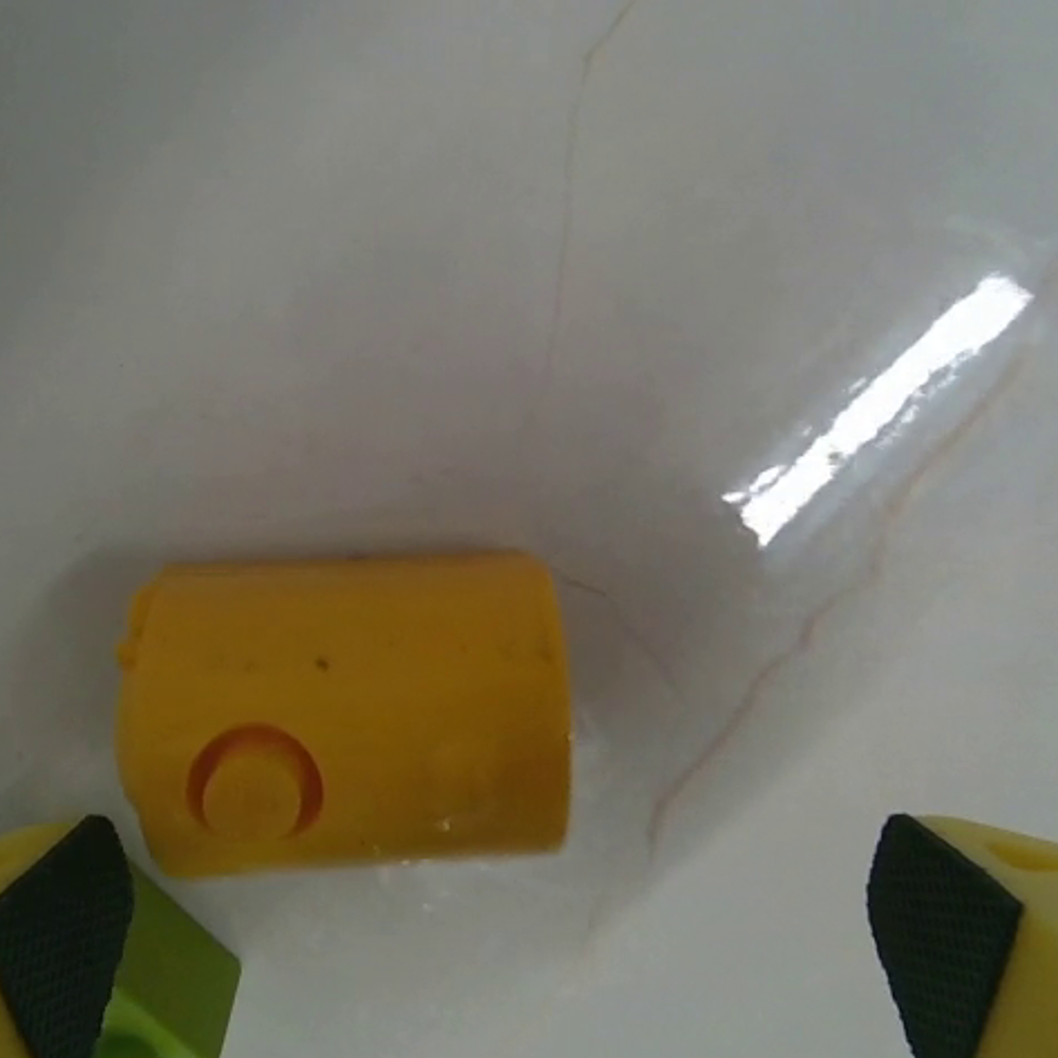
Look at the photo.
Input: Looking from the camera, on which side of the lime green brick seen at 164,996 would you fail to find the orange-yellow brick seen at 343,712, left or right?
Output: left
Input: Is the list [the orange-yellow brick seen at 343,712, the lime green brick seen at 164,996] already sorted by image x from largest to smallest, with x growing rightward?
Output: yes
